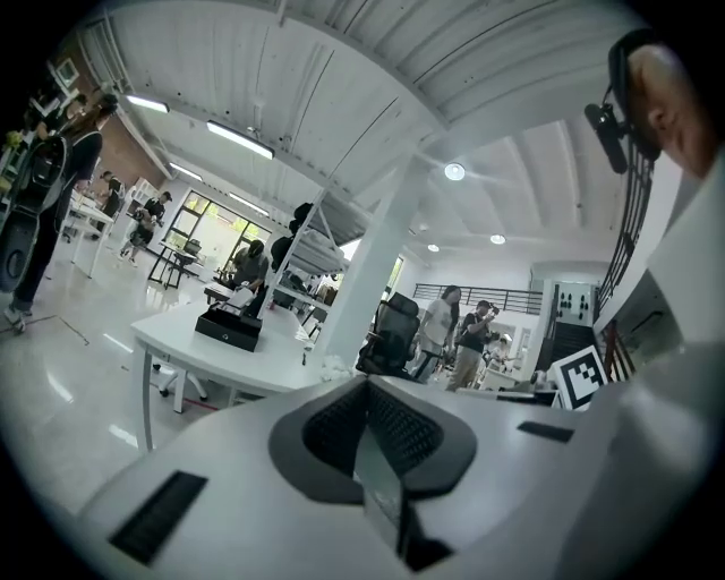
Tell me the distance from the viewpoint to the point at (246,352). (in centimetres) 54.1 cm.
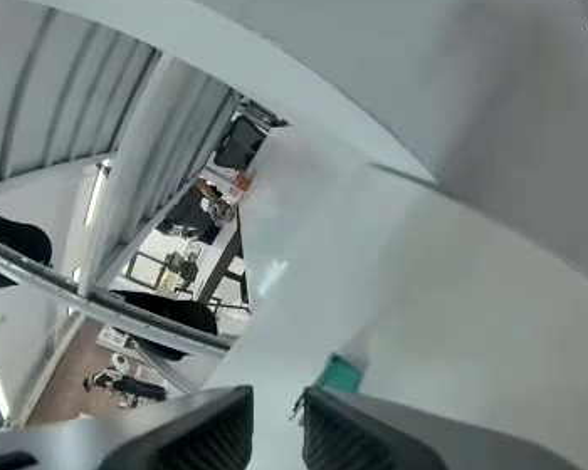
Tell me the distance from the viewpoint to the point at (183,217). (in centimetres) 205.9 cm.
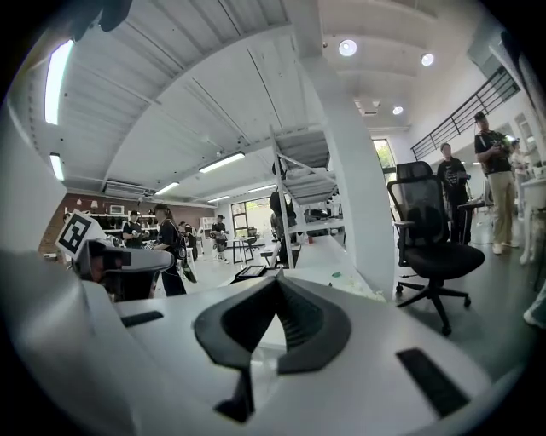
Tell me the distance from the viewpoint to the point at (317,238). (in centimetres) 251.2 cm.
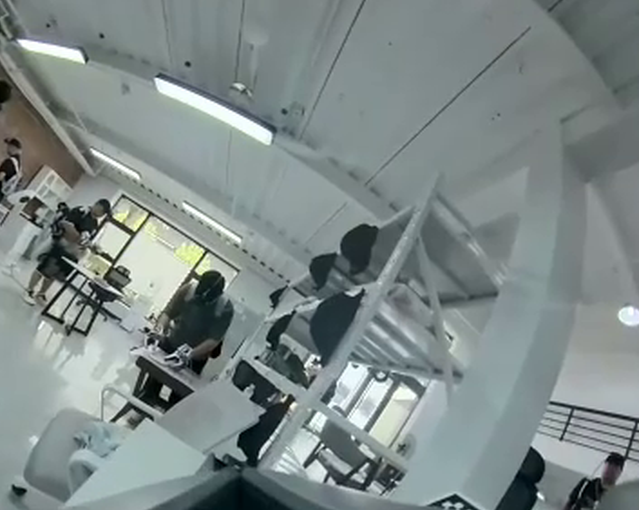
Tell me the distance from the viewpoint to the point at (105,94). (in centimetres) 295.7 cm.
